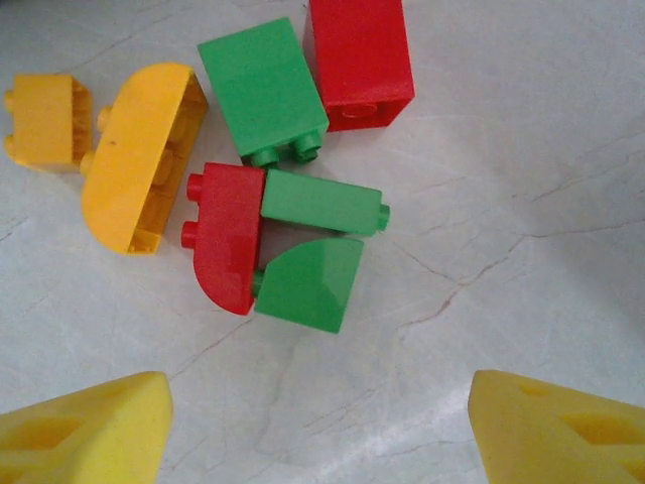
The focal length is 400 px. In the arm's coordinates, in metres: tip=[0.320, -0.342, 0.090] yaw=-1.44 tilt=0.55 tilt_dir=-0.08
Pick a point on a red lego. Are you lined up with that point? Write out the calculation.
Red lego: pixel (355, 37)
Where the gripper would land: (297, 345)
Gap right in the image ≈ 0.016 m
Gap up in the image ≈ 0.106 m
Image right, in the arm's axes = (cos(yaw), sin(yaw)) = (cos(-1.44), sin(-1.44)) = (0.130, -0.991)
Image up, in the arm's axes = (-sin(yaw), cos(yaw)) = (0.991, 0.130)
Move = gap right × image right + gap up × image up = 0.016 × (0.130, -0.991) + 0.106 × (0.991, 0.130) = (0.107, -0.002) m
Goal = tip + move = (0.320, -0.342) + (0.107, -0.002) = (0.427, -0.344) m
Distance to move = √(0.107² + (-0.002)²) = 0.107 m
Lined up (within 0.02 m)? 0.107 ≥ 0.02, so no
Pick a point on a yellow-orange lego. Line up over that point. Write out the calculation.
Yellow-orange lego: pixel (135, 168)
Where the gripper would land: (297, 345)
Gap right in the image ≈ -0.053 m
Gap up in the image ≈ 0.061 m
Image right, in the arm's axes = (cos(yaw), sin(yaw)) = (cos(-1.44), sin(-1.44)) = (0.130, -0.991)
Image up, in the arm's axes = (-sin(yaw), cos(yaw)) = (0.991, 0.130)
Move = gap right × image right + gap up × image up = -0.053 × (0.130, -0.991) + 0.061 × (0.991, 0.130) = (0.054, 0.060) m
Goal = tip + move = (0.320, -0.342) + (0.054, 0.060) = (0.374, -0.282) m
Distance to move = √(0.054² + 0.060²) = 0.081 m
Lined up already (within 0.02 m)? 0.081 ≥ 0.02, so no
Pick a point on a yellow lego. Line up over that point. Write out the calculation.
Yellow lego: pixel (50, 105)
Where the gripper would land: (297, 345)
Gap right in the image ≈ -0.087 m
Gap up in the image ≈ 0.087 m
Image right, in the arm's axes = (cos(yaw), sin(yaw)) = (cos(-1.44), sin(-1.44)) = (0.130, -0.991)
Image up, in the arm's axes = (-sin(yaw), cos(yaw)) = (0.991, 0.130)
Move = gap right × image right + gap up × image up = -0.087 × (0.130, -0.991) + 0.087 × (0.991, 0.130) = (0.075, 0.098) m
Goal = tip + move = (0.320, -0.342) + (0.075, 0.098) = (0.395, -0.244) m
Distance to move = √(0.075² + 0.098²) = 0.123 m
Lined up already (within 0.02 m)? 0.123 ≥ 0.02, so no
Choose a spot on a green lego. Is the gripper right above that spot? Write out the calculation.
Green lego: pixel (263, 85)
Where the gripper would land: (297, 345)
Gap right in the image ≈ -0.014 m
Gap up in the image ≈ 0.089 m
Image right, in the arm's axes = (cos(yaw), sin(yaw)) = (cos(-1.44), sin(-1.44)) = (0.130, -0.991)
Image up, in the arm's axes = (-sin(yaw), cos(yaw)) = (0.991, 0.130)
Move = gap right × image right + gap up × image up = -0.014 × (0.130, -0.991) + 0.089 × (0.991, 0.130) = (0.086, 0.025) m
Goal = tip + move = (0.320, -0.342) + (0.086, 0.025) = (0.406, -0.317) m
Distance to move = √(0.086² + 0.025²) = 0.090 m
Lined up (within 0.02 m)? 0.090 ≥ 0.02, so no
